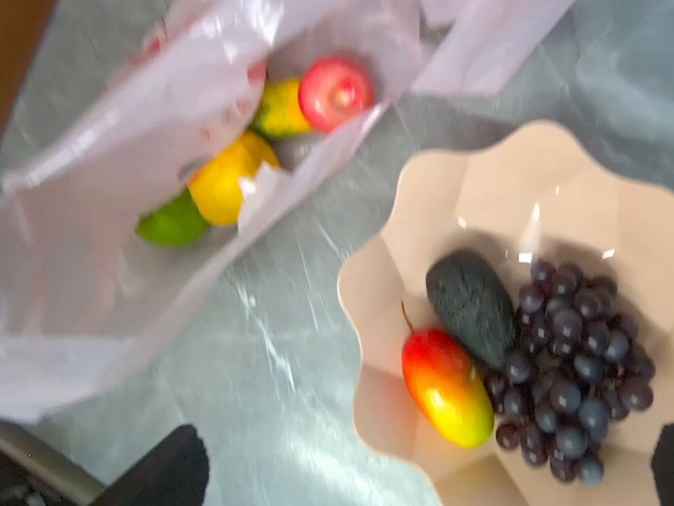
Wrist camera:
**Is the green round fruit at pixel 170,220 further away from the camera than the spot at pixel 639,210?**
Yes

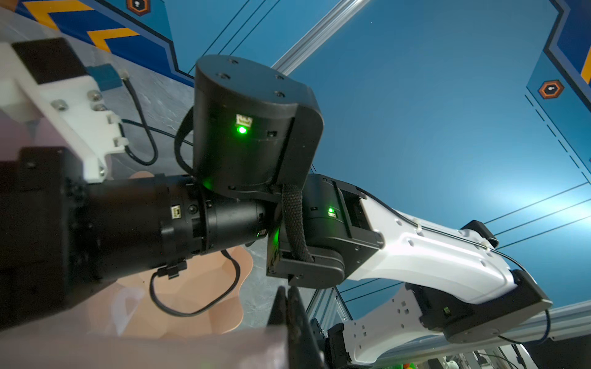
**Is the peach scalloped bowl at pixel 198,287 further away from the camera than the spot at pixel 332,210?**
Yes

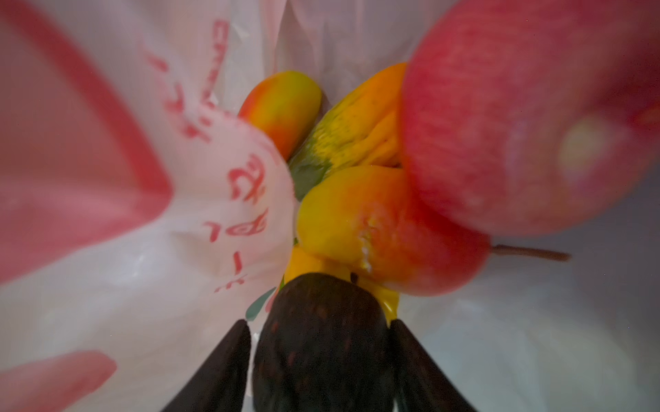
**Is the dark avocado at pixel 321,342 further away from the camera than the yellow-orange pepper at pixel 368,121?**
No

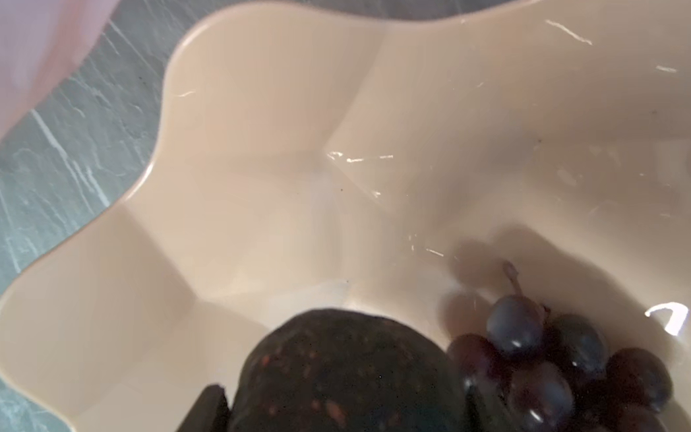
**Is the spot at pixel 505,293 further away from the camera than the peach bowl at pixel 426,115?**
Yes

